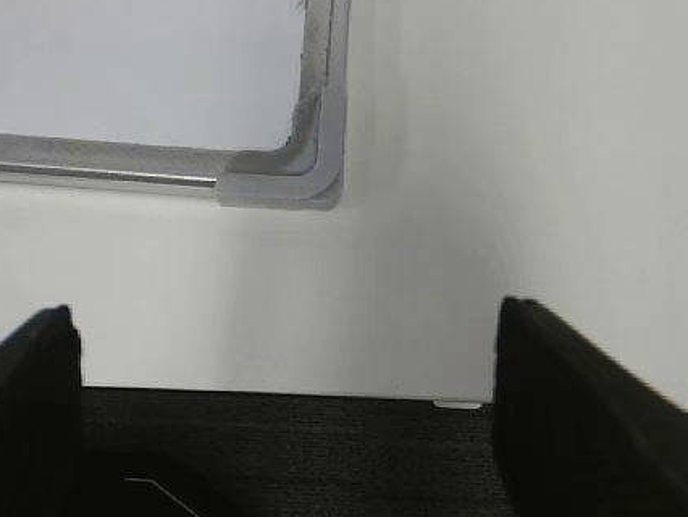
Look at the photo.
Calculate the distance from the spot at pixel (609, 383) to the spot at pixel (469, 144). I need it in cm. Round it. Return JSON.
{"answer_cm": 22}
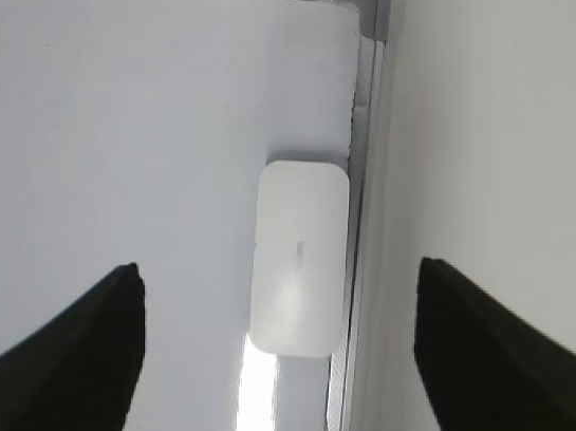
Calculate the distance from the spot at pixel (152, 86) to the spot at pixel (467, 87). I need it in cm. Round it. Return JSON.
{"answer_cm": 23}
